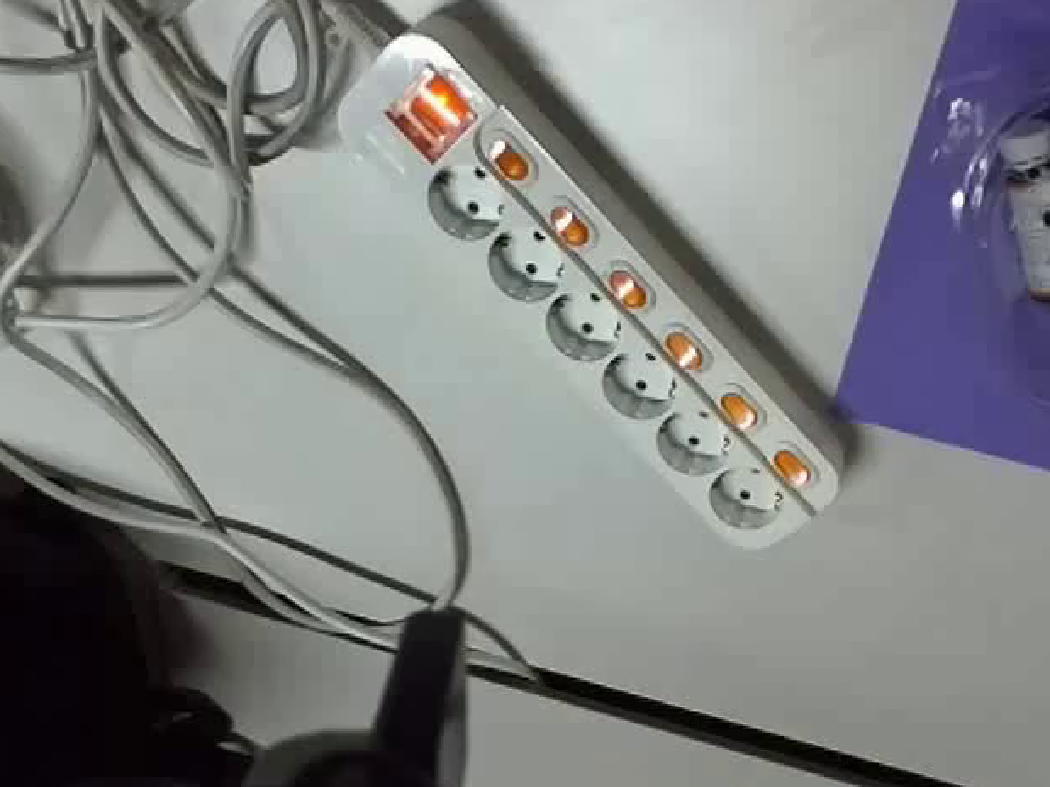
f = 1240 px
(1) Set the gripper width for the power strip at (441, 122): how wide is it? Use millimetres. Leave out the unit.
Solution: 85
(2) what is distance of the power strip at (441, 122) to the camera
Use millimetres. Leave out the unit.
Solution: 586
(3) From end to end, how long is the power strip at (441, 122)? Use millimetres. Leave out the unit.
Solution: 312
